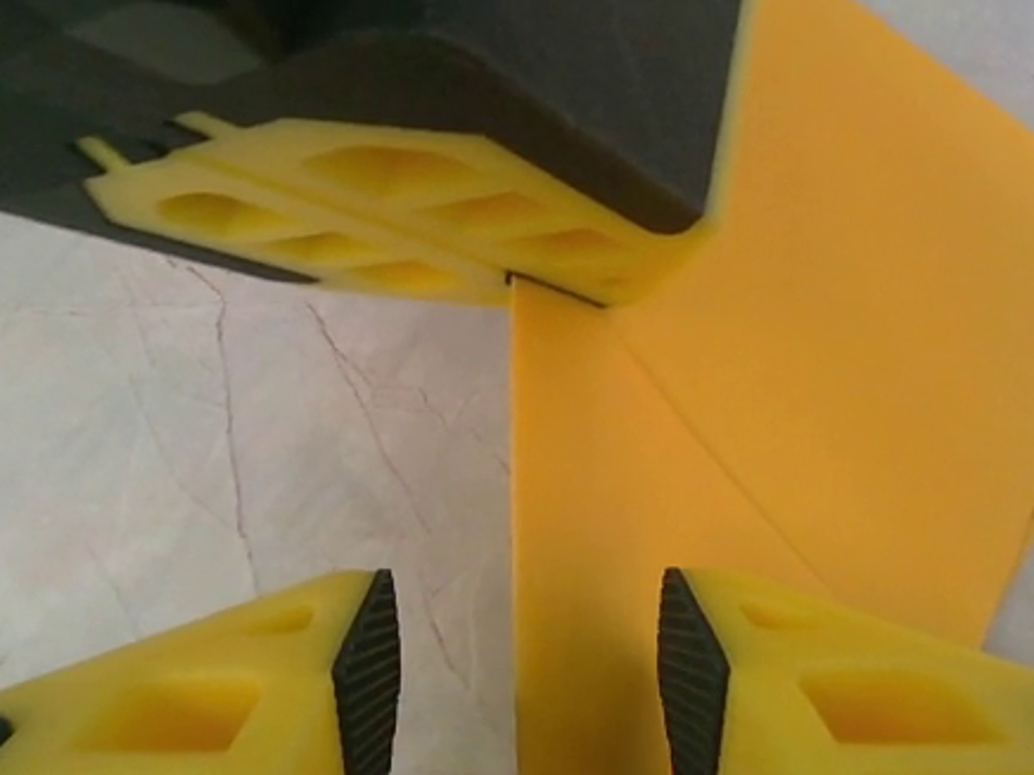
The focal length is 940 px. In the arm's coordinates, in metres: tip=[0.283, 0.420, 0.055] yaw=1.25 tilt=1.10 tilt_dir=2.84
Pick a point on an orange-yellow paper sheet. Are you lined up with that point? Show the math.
Orange-yellow paper sheet: at (826, 415)
Going straight down, the gripper lands at: (530, 642)
Gap right in the picture ≈ 0.042 m
Gap up in the picture ≈ 0.035 m
Picture right, in the arm's axes = (cos(yaw), sin(yaw)) = (cos(1.25), sin(1.25)) = (0.315, 0.949)
Picture up, in the arm's axes = (-sin(yaw), cos(yaw)) = (-0.949, 0.315)
Move = gap right × picture right + gap up × picture up = 0.042 × (0.315, 0.949) + 0.035 × (-0.949, 0.315) = (-0.020, 0.051) m
Target = tip + move = (0.283, 0.420) + (-0.020, 0.051) = (0.263, 0.471) m
Length of the move = √((-0.020)² + 0.051²) = 0.055 m
Lined up (within 0.02 m)? 0.055 ≥ 0.02, so no
